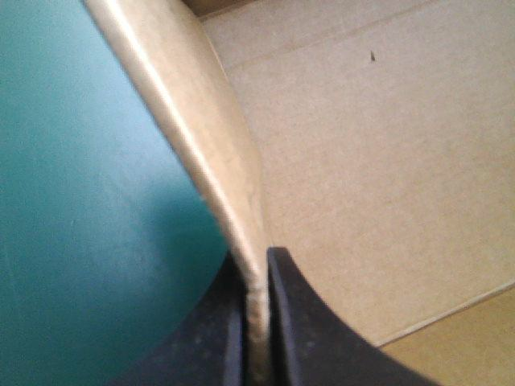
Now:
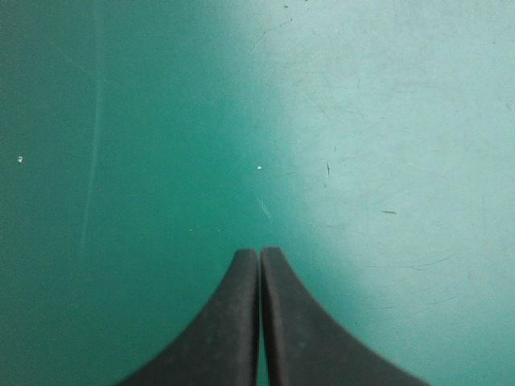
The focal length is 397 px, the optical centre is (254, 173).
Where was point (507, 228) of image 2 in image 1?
out of view
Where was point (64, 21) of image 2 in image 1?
out of view
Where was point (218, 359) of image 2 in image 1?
on the gripper
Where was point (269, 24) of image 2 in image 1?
out of view
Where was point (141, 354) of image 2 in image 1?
out of view
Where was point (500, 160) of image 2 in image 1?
out of view
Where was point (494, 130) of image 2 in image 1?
out of view
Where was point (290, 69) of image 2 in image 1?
out of view
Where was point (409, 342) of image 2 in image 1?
out of view
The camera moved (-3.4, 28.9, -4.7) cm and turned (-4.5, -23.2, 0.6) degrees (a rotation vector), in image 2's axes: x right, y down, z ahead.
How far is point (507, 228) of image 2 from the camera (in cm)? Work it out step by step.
Match in image 1: out of view, so can't triangulate
Depth ≈ 25.9 cm
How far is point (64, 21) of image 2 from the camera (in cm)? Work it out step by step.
Match in image 1: out of view, so can't triangulate
Depth ≈ 33.8 cm
